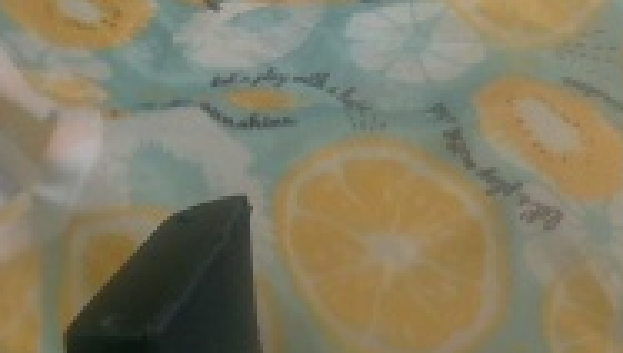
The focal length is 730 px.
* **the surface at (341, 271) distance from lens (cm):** 16.7
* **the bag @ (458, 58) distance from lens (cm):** 20.9
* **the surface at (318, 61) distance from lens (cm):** 22.2
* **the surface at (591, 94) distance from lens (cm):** 19.5
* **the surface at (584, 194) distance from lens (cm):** 17.5
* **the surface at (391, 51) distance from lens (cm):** 21.8
